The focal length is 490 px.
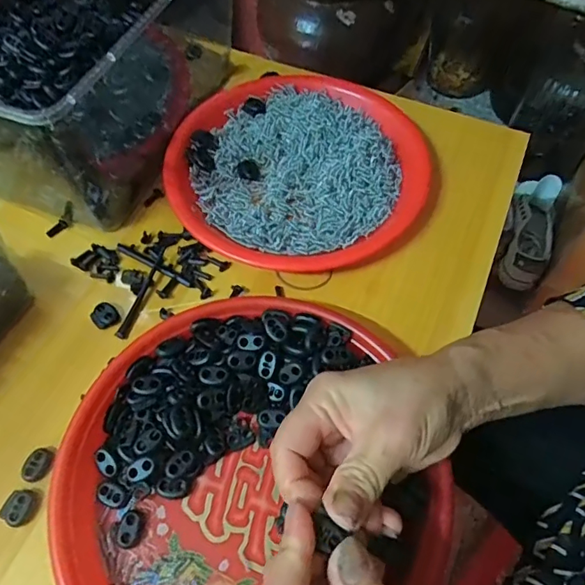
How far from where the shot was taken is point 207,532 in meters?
0.30

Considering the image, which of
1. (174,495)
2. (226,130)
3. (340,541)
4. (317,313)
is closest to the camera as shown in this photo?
(340,541)

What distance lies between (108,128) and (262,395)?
0.859 feet

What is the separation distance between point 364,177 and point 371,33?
2.613 feet

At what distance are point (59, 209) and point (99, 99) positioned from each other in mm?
100

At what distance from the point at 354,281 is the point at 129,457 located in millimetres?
209

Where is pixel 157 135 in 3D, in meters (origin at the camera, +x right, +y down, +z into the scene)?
(-0.121, -0.141, 0.442)

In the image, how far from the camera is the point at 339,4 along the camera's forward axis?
0.90 meters

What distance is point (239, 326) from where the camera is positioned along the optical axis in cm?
35.0

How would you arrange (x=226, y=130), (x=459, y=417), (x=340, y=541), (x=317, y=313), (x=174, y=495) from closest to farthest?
(x=340, y=541) → (x=459, y=417) → (x=174, y=495) → (x=317, y=313) → (x=226, y=130)

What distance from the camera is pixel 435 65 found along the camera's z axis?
3.734 ft

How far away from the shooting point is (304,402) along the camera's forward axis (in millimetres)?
259

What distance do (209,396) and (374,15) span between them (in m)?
0.95

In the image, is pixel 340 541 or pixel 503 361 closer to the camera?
pixel 340 541

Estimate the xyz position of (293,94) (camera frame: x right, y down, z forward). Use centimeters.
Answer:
(0.1, -19.4, 48.1)

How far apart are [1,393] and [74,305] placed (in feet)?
0.27

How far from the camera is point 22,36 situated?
0.43 meters

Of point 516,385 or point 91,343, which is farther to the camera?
point 91,343

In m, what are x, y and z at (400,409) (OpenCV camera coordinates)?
(0.053, 0.057, 0.239)

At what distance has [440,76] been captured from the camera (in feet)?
3.85

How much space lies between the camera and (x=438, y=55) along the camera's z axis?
1.10 meters

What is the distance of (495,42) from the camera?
0.98 m

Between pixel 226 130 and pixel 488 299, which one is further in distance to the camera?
pixel 488 299
